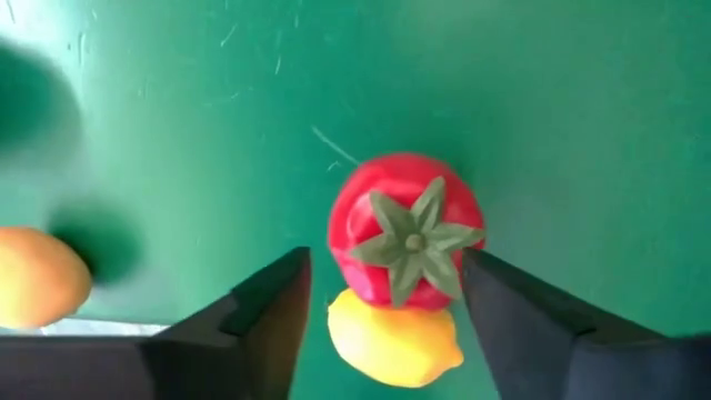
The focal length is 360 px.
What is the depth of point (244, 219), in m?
0.208
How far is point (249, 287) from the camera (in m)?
0.077
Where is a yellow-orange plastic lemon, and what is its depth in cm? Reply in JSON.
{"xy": [46, 278], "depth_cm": 21.8}
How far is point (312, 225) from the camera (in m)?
0.200
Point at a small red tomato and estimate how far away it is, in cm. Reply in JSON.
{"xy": [406, 221], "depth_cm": 12.3}
